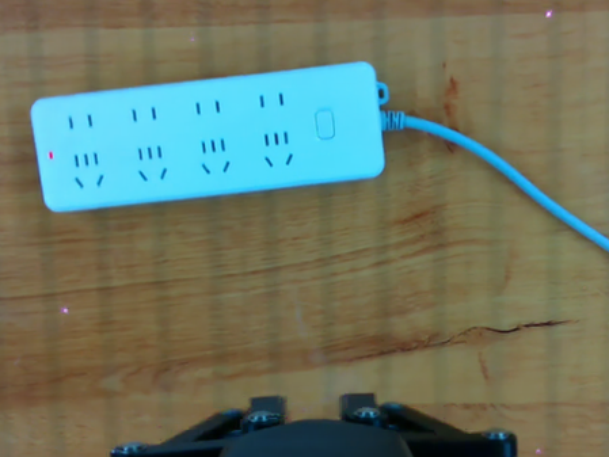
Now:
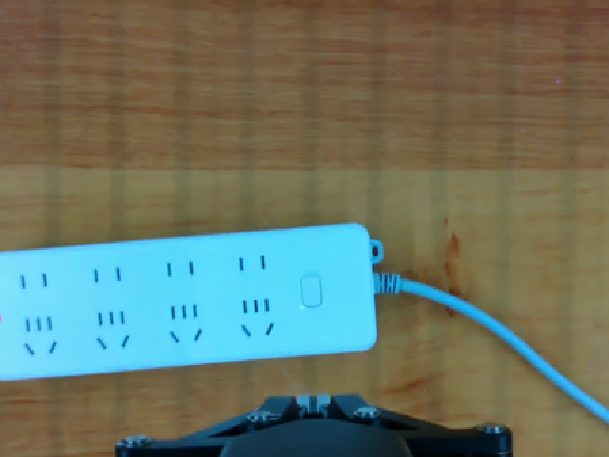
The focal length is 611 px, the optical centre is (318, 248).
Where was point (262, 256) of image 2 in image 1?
[280, 94]
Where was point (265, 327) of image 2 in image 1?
[285, 158]
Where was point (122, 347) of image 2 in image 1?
[161, 179]
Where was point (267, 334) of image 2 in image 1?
[287, 164]
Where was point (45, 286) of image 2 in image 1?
[90, 126]
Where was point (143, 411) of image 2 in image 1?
[179, 246]
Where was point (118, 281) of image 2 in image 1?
[154, 120]
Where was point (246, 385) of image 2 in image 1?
[269, 221]
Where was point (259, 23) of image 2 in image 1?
out of view
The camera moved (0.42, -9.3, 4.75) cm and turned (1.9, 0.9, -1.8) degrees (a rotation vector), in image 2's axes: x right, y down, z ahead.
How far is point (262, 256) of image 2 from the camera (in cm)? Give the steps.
Match in image 1: (280, 94)
Lens distortion: small
Without the rotation = (280, 94) rotated by (-1.9, -0.9, 1.8) degrees = (275, 114)
Disparity in y = 114 − 256 = -142 px
Pixels from centre = 114 − 248 = -134 px
Depth = (focal length × move down − pixels from centre × move ahead) ÷ disparity = (611 × (-9.3) − (-134) × 4.75) ÷ (-142) = (-5682.3 − (-636.5)) ÷ (-142) = -5045.8 ÷ (-142) = 35.5 cm
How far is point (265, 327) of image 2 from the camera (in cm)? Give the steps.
Match in image 1: (285, 158)
Lens distortion: small
Without the rotation = (285, 158) rotated by (-1.9, -0.9, 1.8) degrees = (278, 177)
Disparity in y = 177 − 327 = -150 px
Pixels from centre = 177 − 248 = -71 px
Depth = (focal length × move down − pixels from centre × move ahead) ÷ disparity = (611 × (-9.3) − (-71) × 4.75) ÷ (-150) = (-5682.3 − (-337.25)) ÷ (-150) = -5345.05 ÷ (-150) = 35.6 cm
